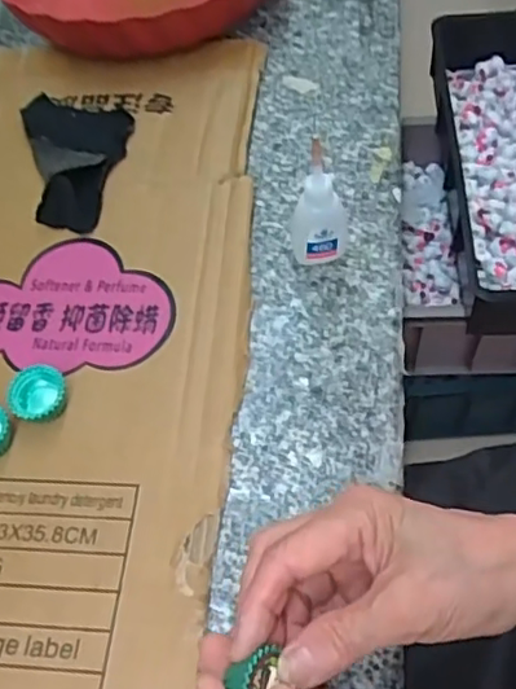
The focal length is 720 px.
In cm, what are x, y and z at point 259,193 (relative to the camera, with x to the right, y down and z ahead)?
(0.1, -10.4, 50.0)

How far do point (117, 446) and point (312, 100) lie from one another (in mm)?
310

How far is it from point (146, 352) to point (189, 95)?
22.5cm

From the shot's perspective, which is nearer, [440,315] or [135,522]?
[135,522]

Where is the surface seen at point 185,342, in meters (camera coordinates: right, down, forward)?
(-0.043, -0.001, 0.428)

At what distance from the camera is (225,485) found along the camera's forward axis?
0.38 metres

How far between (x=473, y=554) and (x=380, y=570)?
3.6cm

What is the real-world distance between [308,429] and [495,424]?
2.634ft

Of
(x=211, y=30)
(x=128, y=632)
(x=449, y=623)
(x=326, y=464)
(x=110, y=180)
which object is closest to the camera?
(x=449, y=623)

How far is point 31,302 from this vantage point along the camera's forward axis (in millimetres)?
454

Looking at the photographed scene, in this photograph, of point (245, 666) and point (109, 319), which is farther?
point (109, 319)

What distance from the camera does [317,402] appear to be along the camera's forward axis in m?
0.41

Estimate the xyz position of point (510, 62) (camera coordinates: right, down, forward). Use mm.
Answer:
(368, -410, 1061)

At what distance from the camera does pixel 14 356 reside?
1.429 ft

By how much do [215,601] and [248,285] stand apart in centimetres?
19.2

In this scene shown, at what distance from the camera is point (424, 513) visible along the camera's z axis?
0.29 metres

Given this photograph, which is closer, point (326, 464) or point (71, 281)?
point (326, 464)

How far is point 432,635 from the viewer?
26.7 cm

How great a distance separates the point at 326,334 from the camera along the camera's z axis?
0.43 meters

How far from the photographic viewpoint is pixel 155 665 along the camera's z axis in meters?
0.33

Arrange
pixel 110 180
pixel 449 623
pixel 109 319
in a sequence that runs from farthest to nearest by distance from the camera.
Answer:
pixel 110 180 → pixel 109 319 → pixel 449 623

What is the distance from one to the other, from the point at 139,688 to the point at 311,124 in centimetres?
39.2

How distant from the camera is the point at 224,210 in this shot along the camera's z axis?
0.48 metres
